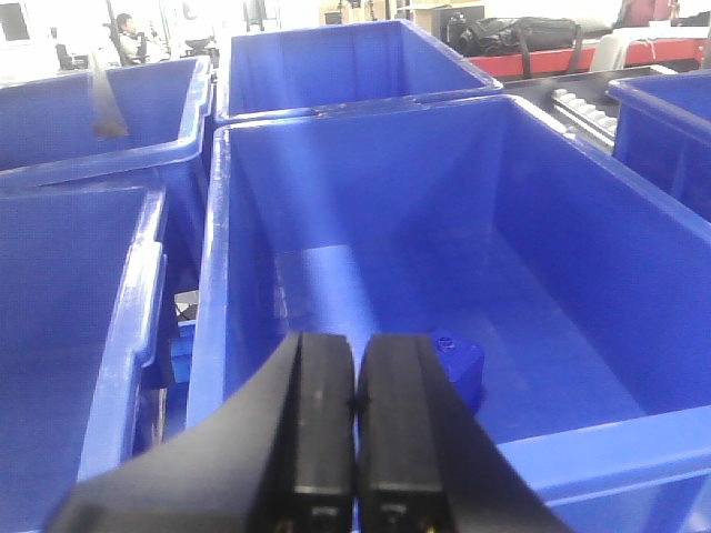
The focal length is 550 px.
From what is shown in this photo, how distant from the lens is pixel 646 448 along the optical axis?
0.791 feet

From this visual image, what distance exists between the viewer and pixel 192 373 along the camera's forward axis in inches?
11.48

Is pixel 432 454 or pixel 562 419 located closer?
pixel 432 454

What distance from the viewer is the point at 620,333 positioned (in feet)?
1.558

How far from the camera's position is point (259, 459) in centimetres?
7.0

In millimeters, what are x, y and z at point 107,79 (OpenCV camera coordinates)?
(-320, -222, 746)

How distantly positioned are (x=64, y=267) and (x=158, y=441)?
0.254 meters

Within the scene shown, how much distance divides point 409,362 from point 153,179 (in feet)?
1.493

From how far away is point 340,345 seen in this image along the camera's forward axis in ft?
0.384

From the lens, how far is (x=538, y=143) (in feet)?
1.885

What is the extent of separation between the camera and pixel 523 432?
44.6 centimetres

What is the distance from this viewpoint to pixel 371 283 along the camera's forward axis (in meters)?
0.628

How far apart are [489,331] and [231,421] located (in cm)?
49.8

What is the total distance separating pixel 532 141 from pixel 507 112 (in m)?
0.069

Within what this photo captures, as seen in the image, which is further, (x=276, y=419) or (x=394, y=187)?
(x=394, y=187)

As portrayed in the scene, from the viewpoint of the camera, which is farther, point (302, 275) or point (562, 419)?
point (302, 275)

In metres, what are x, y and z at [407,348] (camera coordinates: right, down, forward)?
(0.013, 0.021, 0.111)

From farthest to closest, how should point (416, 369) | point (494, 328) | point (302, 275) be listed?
point (302, 275) > point (494, 328) > point (416, 369)

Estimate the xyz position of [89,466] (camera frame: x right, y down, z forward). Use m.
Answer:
(-0.114, 0.101, 0.249)

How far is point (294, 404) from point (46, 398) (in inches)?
19.85

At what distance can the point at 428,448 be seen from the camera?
0.080 meters

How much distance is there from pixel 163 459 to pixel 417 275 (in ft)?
1.892

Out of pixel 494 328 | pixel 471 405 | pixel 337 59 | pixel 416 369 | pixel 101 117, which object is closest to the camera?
pixel 416 369
